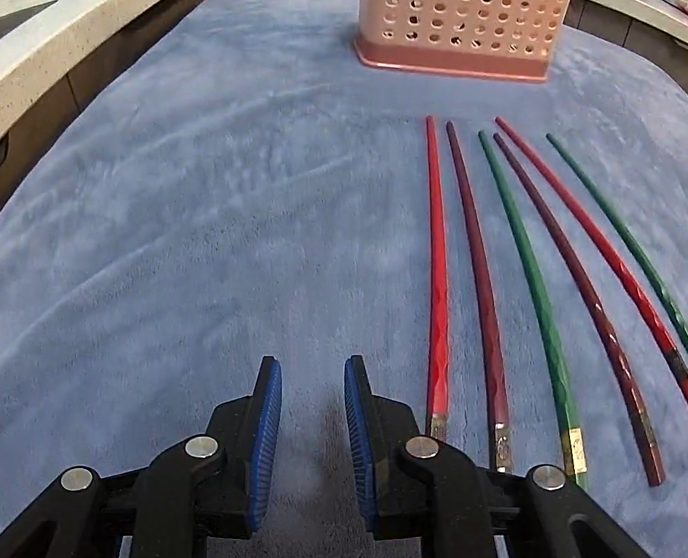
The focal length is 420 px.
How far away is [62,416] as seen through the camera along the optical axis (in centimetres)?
14.1

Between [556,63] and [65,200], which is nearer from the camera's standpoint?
[65,200]

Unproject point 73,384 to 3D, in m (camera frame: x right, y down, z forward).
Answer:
(-0.116, 0.048, 0.150)

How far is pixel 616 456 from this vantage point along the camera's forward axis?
5.83 inches

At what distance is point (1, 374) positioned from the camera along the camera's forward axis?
14.3 centimetres

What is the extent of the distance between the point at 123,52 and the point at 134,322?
363mm

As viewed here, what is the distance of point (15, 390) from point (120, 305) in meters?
0.068

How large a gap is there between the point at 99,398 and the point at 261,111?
20.8 centimetres

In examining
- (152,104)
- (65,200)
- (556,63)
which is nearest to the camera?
(65,200)

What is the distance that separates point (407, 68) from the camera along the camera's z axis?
314 millimetres

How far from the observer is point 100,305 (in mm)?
172

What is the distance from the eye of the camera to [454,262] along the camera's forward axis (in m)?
0.203

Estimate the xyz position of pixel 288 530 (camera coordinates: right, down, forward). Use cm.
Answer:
(-1.8, 9.1, 13.0)

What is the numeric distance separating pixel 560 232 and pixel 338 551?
197 millimetres

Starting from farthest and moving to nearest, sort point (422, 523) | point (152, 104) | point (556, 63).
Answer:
point (556, 63)
point (152, 104)
point (422, 523)

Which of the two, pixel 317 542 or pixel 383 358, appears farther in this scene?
pixel 383 358

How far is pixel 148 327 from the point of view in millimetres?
169

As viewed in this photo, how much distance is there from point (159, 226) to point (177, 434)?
109 millimetres

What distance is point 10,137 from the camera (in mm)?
235

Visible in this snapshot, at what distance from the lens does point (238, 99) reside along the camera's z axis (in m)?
0.273

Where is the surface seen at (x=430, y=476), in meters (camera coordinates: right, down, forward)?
(0.017, 0.037, 0.071)

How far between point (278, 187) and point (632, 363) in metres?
0.213

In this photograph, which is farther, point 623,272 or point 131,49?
point 131,49
